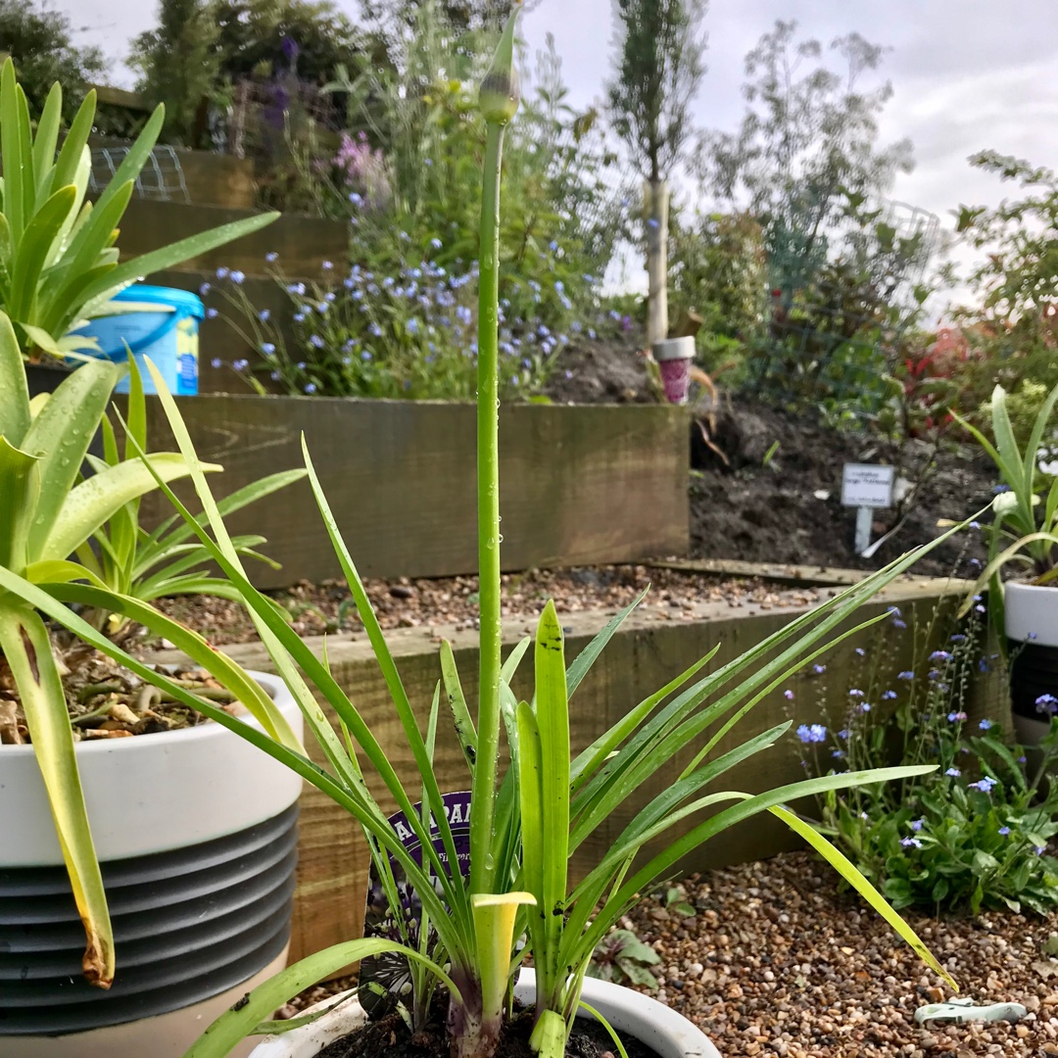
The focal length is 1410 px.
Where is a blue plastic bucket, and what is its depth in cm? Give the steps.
Position in the image: (155, 336)
Edges: (115, 300), (197, 367)
Span in pixels = √((197 - 115)² + (367 - 300)²) = 106 px
True span ≈ 20.0 cm
Distance from the camera = focal length · true span / span in pixels = 1410 · 20.0 / 106 = 266.0 cm
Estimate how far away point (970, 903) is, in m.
2.392
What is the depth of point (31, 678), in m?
1.708
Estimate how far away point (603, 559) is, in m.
3.397
